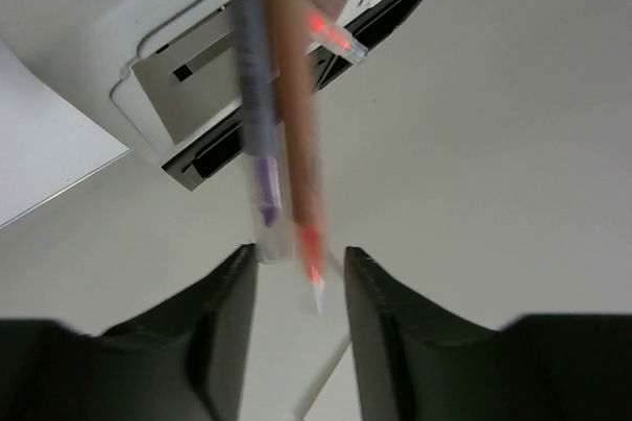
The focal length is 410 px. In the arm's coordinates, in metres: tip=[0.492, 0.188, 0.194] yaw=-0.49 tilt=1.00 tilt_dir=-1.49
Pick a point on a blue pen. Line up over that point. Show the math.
Blue pen: pixel (258, 133)
Spot straight below the gripper: (287, 235)
Offset right in the image ≈ 0.018 m, after correcting for the viewing angle (in raw pixels, the point is left of the landing spot)
Offset up in the image ≈ 0.020 m
Image right, in the arm's axes = (cos(yaw), sin(yaw)) = (cos(-0.49), sin(-0.49)) = (0.882, -0.471)
Image up, in the arm's axes = (-sin(yaw), cos(yaw)) = (0.471, 0.882)
Move = offset right × image right + offset up × image up = 0.018 × (0.882, -0.471) + 0.020 × (0.471, 0.882) = (0.025, 0.009) m
Target = tip + move = (0.492, 0.188) + (0.025, 0.009) = (0.517, 0.197) m
Length of the move = √(0.025² + 0.009²) = 0.027 m
Lined up before the move (within 0.02 m)? 0.027 ≥ 0.02, so no
